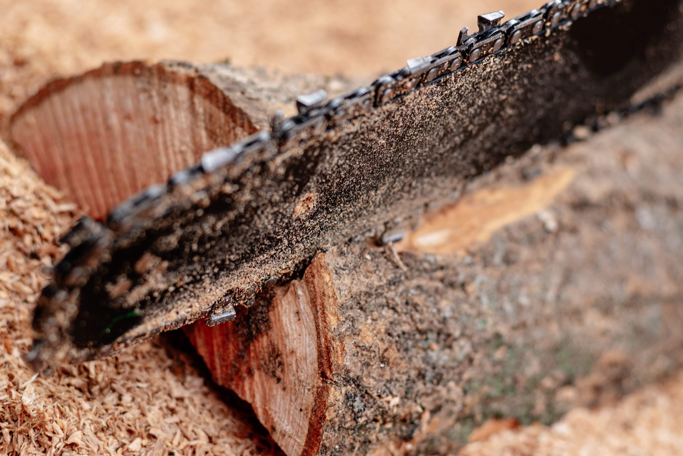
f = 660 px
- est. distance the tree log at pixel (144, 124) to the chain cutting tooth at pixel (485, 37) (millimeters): 156
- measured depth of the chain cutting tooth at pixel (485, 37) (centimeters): 26.0
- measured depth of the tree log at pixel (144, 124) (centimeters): 30.3
